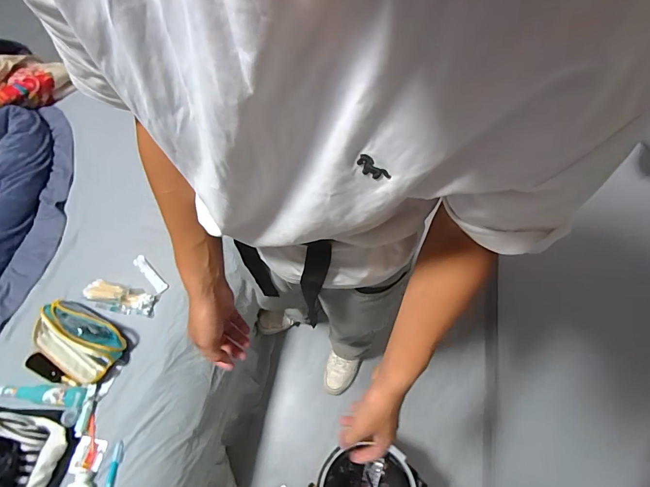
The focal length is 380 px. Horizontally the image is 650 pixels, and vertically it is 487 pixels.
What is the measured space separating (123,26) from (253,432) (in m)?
1.322

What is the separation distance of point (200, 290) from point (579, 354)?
892mm

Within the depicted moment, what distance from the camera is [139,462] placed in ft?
2.762

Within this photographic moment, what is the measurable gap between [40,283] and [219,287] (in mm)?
792

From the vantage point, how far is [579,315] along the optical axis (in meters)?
0.791

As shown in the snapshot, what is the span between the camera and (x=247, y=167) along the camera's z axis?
0.291m

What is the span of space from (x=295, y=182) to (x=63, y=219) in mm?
1069

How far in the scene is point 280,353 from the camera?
4.575 ft

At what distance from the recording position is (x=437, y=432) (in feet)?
4.258

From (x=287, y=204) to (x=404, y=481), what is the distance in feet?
3.393

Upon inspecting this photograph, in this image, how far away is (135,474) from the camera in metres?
0.833

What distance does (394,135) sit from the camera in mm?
233

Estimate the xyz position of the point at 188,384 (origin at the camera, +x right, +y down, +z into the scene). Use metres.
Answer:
(-0.339, 0.351, 0.933)

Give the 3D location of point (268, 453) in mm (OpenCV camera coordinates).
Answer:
(-188, 703, 1259)

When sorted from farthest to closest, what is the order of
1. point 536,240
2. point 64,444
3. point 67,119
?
point 67,119 > point 64,444 > point 536,240

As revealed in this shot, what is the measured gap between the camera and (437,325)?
0.449m

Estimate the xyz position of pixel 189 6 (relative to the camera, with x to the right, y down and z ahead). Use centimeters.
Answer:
(-7.0, -12.3, 19.5)

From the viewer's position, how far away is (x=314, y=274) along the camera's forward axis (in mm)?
488

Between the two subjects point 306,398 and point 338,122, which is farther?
point 306,398

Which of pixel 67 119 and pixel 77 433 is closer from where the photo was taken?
pixel 77 433

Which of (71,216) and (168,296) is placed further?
(71,216)

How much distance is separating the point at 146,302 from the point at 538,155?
97.5 cm

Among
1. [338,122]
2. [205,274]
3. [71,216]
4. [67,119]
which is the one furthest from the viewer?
[67,119]
